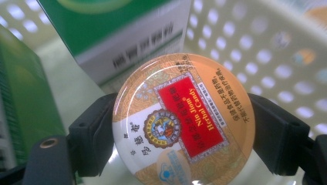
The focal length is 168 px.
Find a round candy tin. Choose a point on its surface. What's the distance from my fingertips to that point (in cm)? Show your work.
Where the fingertips would meet: pixel (178, 104), depth ≈ 11.4 cm
Round candy tin: pixel (184, 122), depth ≈ 7.0 cm
Forward = object depth − fingertip depth = 7.0 − 11.4 = -4.4 cm
Right of the fingertips ≈ -0.1 cm
Down from the fingertips ≈ 0.5 cm
Total distance = √(forward² + right² + down²) = √((-4.4)² + (-0.1)² + 0.5²) = 4.4 cm
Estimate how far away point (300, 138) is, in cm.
6.4
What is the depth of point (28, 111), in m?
0.102
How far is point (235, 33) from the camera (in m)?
0.116
